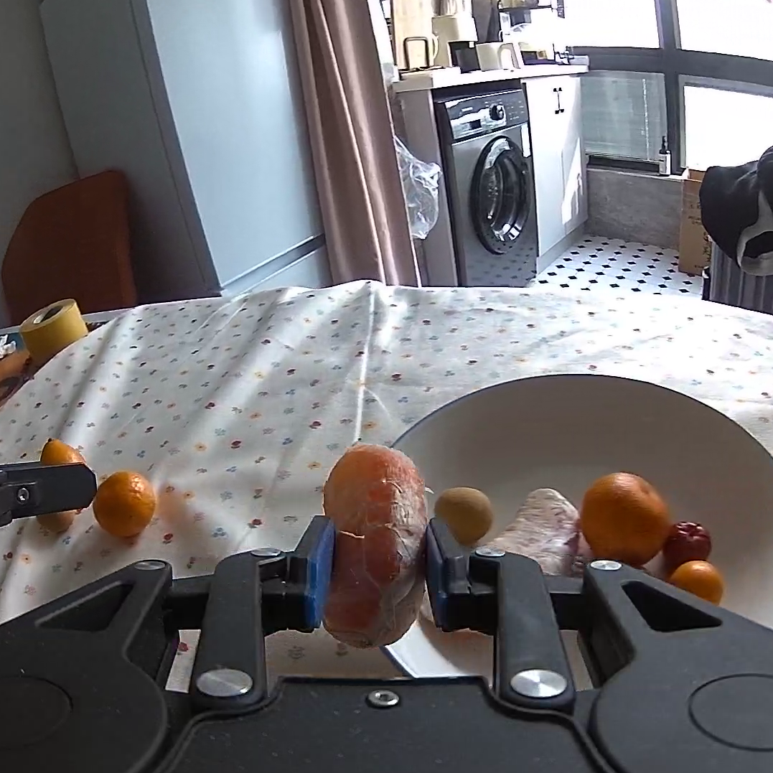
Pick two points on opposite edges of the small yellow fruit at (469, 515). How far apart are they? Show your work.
Physical size ≈ 2.7 cm
Endpoints: (447, 490), (486, 534)
Apparent size = √((486 − 447)² + (534 − 490)²) = 59 px
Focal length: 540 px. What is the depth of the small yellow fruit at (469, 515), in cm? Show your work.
Depth = focal length × physical size ÷ apparent size = 540 × 2.7 ÷ 59 = 24.7 cm
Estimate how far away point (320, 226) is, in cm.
122.9
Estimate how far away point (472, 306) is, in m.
0.465
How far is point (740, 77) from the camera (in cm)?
170.1
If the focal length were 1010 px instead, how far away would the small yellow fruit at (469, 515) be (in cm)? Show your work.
Depth = focal length × physical size ÷ apparent size = 1010 × 2.7 ÷ 59 = 46.2 cm
